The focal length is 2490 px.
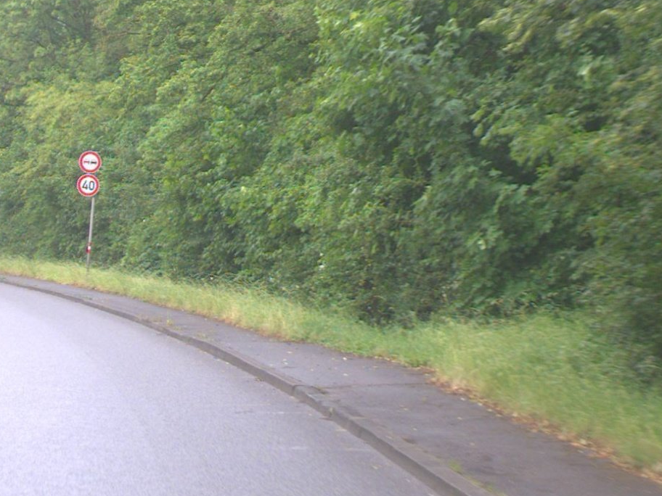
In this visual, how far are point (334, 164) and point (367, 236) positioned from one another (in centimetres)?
361

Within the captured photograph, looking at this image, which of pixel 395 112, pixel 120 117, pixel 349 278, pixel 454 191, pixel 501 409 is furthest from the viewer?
pixel 120 117

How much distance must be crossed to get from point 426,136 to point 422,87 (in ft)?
10.4

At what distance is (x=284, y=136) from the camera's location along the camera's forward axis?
5086 centimetres

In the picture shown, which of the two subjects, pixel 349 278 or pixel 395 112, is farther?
pixel 349 278

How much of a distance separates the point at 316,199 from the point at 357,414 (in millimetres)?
25011

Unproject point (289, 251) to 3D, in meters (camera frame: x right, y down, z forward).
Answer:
(-0.78, 0.07, 46.18)

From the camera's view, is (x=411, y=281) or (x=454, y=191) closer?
(x=454, y=191)

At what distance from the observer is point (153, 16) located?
7808 cm

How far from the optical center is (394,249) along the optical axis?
36646 millimetres

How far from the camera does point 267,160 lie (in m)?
51.5

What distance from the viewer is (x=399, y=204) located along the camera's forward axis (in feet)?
120

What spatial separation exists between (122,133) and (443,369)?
5397 cm

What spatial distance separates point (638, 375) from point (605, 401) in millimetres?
873

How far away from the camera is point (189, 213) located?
59878 mm

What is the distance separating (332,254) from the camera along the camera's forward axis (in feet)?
148

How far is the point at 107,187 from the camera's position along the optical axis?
6664 centimetres

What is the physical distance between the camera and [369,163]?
3670cm

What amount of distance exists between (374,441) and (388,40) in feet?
38.0

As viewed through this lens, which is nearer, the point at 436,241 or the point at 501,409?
the point at 501,409

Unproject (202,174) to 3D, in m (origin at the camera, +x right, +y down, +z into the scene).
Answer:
(-2.97, -1.70, 57.58)

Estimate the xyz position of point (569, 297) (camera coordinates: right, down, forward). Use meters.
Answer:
(2.78, 0.58, 29.27)

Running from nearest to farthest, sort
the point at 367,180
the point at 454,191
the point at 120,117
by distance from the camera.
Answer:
the point at 454,191 → the point at 367,180 → the point at 120,117
